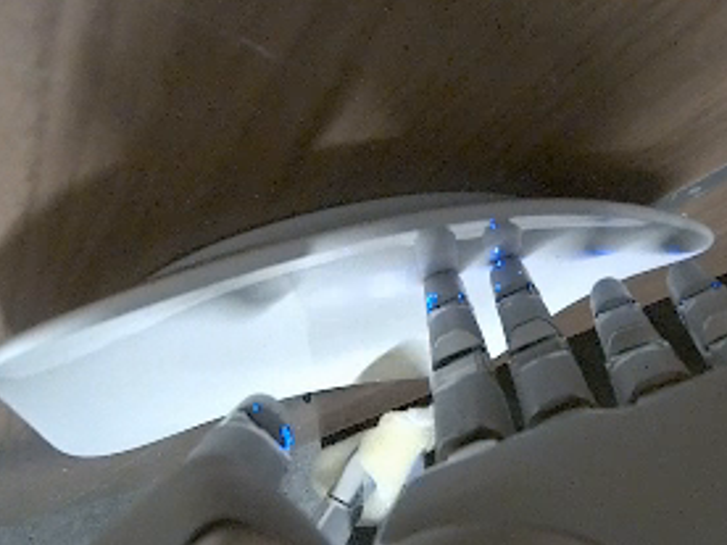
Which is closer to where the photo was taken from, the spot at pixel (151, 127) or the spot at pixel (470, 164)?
the spot at pixel (151, 127)

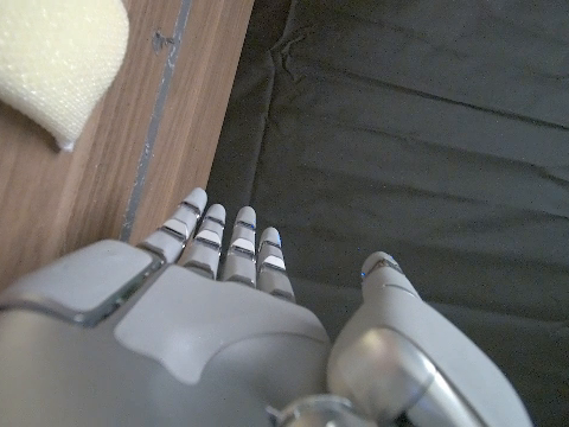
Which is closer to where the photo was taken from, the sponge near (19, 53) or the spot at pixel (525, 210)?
the sponge near (19, 53)

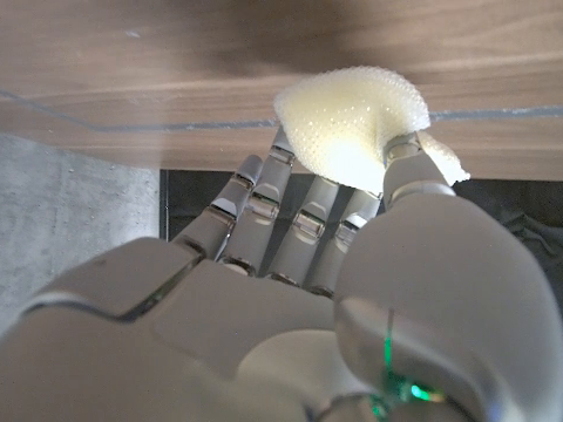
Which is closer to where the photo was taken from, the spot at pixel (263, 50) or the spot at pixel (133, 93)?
the spot at pixel (263, 50)

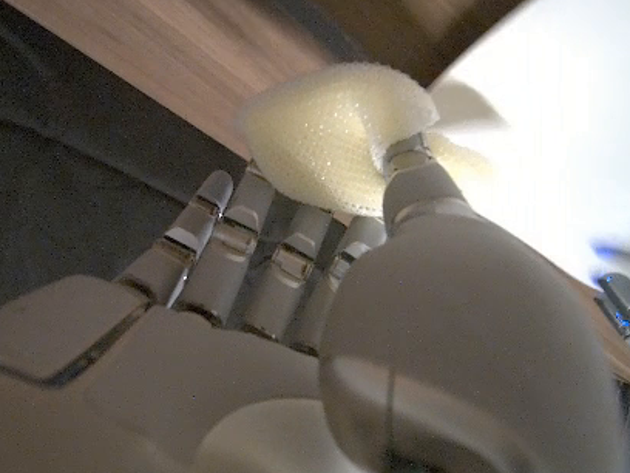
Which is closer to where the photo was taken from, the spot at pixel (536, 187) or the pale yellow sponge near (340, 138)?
the pale yellow sponge near (340, 138)

